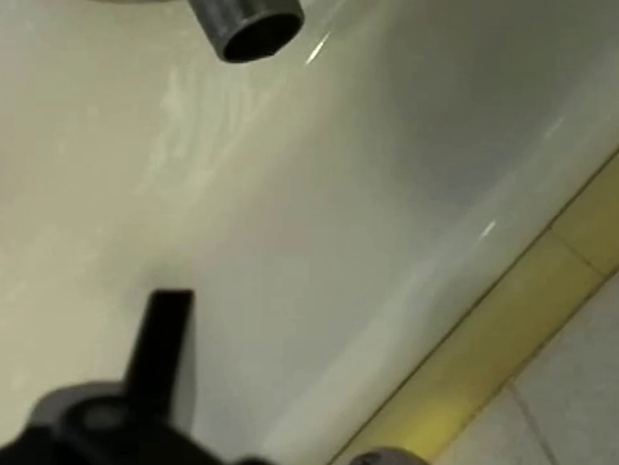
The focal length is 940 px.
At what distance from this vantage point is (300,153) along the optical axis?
471 millimetres

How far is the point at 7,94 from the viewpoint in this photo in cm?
44.9

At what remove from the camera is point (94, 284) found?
50.0 centimetres

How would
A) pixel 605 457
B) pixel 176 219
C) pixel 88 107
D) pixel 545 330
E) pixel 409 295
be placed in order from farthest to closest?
1. pixel 176 219
2. pixel 88 107
3. pixel 409 295
4. pixel 545 330
5. pixel 605 457

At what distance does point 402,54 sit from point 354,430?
17.6 cm

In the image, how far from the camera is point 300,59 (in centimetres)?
46.1

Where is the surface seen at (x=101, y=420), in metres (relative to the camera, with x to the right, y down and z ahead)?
(-0.025, 0.023, 0.113)

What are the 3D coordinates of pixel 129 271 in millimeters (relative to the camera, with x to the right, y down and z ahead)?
(-96, 21, 500)

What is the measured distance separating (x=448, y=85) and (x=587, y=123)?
7.9cm

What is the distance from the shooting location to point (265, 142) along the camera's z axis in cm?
47.6

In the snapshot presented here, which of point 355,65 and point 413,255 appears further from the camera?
point 355,65

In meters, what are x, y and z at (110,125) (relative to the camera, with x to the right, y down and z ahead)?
(-0.099, -0.053, 0.463)

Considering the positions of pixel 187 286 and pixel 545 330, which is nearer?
pixel 545 330

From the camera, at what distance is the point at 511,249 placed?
352mm

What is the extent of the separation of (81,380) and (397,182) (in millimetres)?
229

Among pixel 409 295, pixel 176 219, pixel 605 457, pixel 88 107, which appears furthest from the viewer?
pixel 176 219

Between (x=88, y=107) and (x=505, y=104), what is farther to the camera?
(x=88, y=107)

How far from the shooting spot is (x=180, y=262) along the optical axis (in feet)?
1.64

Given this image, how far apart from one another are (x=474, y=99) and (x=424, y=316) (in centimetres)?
9.2

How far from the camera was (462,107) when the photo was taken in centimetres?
39.1

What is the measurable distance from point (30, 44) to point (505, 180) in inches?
9.16

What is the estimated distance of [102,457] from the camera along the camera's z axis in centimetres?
10.6
